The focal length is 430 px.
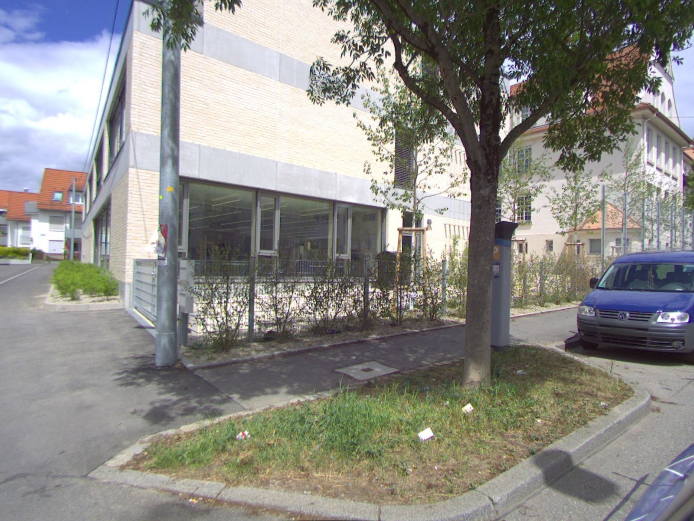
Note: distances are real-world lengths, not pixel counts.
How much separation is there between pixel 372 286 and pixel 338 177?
8.41 meters

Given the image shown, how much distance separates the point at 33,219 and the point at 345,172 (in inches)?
1953

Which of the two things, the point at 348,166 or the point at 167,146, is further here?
the point at 348,166

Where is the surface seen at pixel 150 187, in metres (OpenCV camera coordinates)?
(-5.36, -1.90, 11.53)

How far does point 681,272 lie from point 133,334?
404 inches

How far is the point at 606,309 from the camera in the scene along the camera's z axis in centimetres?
733

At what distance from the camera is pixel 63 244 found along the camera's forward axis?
49.1 m

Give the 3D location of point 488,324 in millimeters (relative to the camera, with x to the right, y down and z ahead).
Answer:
(2142, 924, 6599)

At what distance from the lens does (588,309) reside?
25.3 feet

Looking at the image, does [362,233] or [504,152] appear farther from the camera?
[362,233]

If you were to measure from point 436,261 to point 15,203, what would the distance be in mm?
72444

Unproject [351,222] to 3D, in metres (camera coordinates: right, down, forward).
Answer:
(0.19, -1.46, 16.84)

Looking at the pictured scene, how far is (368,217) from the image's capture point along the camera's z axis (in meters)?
18.8

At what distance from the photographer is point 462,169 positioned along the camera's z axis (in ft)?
70.0

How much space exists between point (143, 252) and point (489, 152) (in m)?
9.93

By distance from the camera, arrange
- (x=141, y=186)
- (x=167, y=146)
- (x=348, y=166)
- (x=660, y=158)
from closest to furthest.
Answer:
(x=167, y=146) → (x=141, y=186) → (x=348, y=166) → (x=660, y=158)

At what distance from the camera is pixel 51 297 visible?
12.0 metres

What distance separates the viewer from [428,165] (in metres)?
10.6

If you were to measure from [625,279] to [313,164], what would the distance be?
9957 mm

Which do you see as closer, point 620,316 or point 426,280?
point 620,316

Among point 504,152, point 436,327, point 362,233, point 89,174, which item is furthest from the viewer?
point 89,174

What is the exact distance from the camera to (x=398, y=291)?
319 inches

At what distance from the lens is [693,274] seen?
27.1ft
